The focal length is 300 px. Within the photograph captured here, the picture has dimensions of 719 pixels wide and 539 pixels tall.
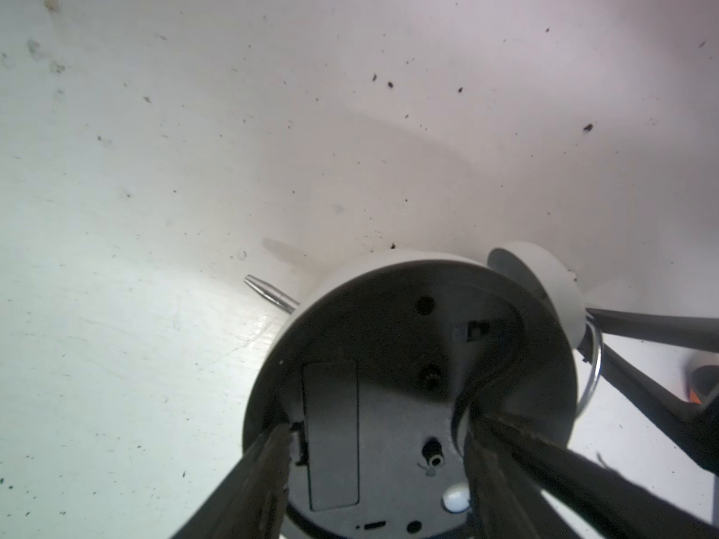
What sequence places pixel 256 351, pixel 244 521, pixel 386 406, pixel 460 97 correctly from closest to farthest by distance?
pixel 244 521, pixel 386 406, pixel 460 97, pixel 256 351

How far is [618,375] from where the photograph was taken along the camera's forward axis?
13.6cm

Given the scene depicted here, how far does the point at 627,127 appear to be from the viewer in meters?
0.135

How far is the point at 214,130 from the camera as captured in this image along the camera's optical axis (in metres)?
0.121

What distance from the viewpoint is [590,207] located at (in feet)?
0.473

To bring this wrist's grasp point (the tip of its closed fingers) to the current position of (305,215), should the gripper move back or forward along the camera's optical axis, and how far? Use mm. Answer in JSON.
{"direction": "forward", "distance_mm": 37}

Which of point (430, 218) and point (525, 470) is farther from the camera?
point (430, 218)

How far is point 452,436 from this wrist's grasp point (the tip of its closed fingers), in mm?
30

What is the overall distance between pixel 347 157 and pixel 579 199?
116 mm

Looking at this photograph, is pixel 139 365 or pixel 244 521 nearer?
pixel 244 521

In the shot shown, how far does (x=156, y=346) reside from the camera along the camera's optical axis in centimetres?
14.1

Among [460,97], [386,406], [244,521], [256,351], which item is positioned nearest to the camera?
[244,521]

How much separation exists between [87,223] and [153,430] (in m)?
0.094

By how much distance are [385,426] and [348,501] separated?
0.031 metres

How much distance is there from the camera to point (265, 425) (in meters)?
0.100

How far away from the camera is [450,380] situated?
101 millimetres

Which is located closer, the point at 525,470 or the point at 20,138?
the point at 525,470

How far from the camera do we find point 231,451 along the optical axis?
0.526ft

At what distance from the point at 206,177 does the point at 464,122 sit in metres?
0.110

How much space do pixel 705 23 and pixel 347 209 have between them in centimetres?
18.3

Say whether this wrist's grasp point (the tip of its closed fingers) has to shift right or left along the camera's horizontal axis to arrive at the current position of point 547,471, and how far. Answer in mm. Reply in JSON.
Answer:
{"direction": "right", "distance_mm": 37}

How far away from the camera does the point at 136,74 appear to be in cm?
11.4

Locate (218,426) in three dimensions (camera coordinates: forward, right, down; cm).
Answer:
(15.6, -6.9, 7.3)

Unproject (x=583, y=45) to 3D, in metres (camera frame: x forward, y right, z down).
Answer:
(0.125, 0.099, -0.092)

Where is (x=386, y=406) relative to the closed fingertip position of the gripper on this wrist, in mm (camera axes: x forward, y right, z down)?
(6, 3, -7)

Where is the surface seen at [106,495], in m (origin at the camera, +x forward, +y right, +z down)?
(0.160, -0.125, 0.106)

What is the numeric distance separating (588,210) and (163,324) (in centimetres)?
20.7
